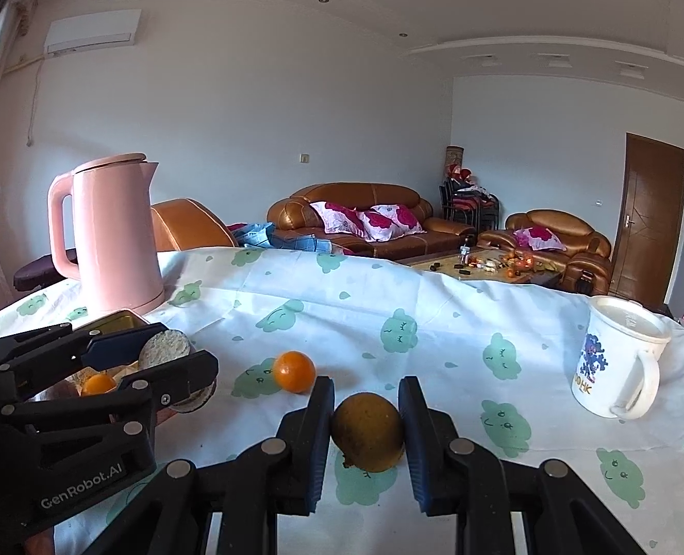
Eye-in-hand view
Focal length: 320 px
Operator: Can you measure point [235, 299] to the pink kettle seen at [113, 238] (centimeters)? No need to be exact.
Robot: 20 centimeters.
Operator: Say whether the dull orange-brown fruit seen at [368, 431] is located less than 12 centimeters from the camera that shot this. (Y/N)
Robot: Y.
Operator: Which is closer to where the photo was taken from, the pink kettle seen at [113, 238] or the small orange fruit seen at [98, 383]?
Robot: The small orange fruit.
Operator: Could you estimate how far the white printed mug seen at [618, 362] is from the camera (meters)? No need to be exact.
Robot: 0.19 meters.
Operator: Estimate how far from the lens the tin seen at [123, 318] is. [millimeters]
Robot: 301 millimeters.
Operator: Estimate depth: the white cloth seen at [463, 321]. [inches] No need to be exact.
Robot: 14 inches.
